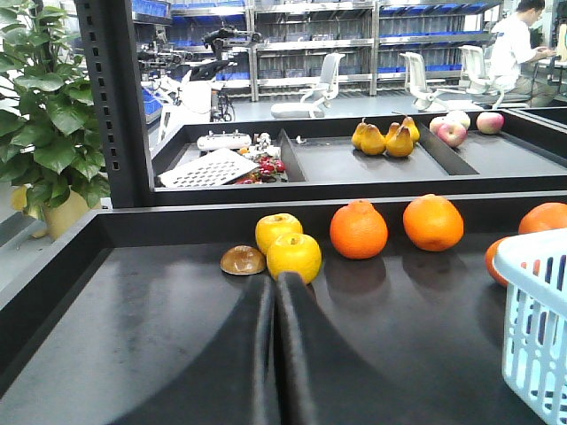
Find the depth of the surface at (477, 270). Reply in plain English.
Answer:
Looking through the camera, the surface at (477, 270) is about 0.687 meters away.
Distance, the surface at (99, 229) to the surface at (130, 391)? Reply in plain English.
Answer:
In the real scene, the surface at (99, 229) and the surface at (130, 391) are separated by 0.388 meters, point to point.
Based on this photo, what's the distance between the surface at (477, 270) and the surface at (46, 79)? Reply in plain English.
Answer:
The 3D distance between the surface at (477, 270) and the surface at (46, 79) comes to 1.920 meters.
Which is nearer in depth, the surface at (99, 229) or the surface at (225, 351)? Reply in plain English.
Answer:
Of the surface at (99, 229) and the surface at (225, 351), nearest the camera position is the surface at (225, 351).
